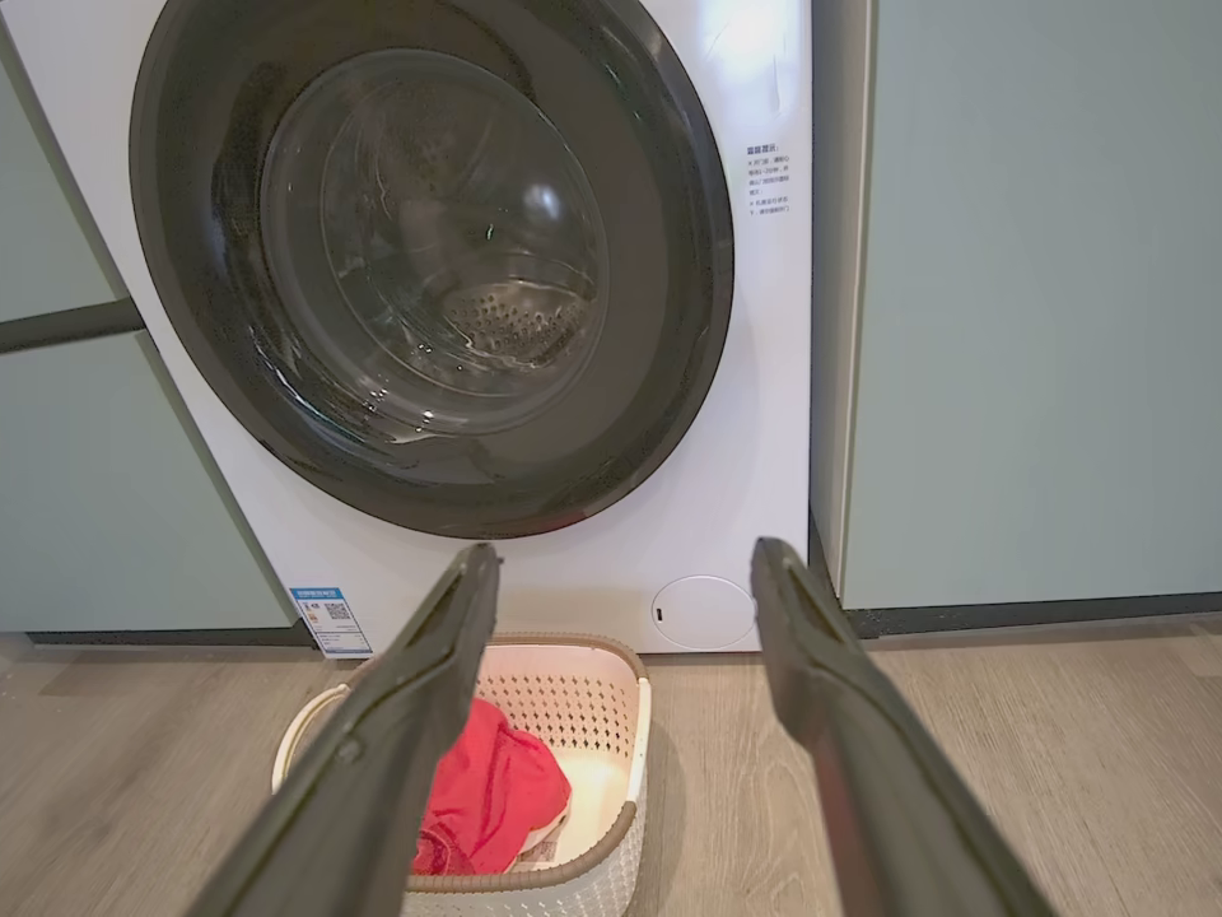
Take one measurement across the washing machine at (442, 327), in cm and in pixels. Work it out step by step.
Actual span ≈ 59.4 cm
Endpoints: (148, 327), (808, 327)
Span in pixels = 808 - 148 = 660 px
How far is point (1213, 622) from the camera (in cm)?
67.5
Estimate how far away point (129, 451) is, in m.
0.652
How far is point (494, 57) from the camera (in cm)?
41.5
